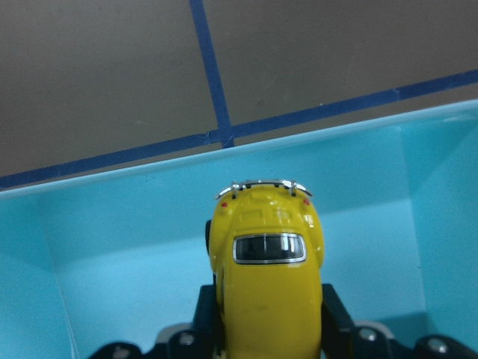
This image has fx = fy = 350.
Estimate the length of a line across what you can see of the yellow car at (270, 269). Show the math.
Real span ≈ 4.3 cm
Edges: (212, 269), (318, 269)
Apparent span = 318 − 212 = 106 px
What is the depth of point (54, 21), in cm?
27.0
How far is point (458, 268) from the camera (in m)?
0.234
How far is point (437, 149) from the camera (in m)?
0.231
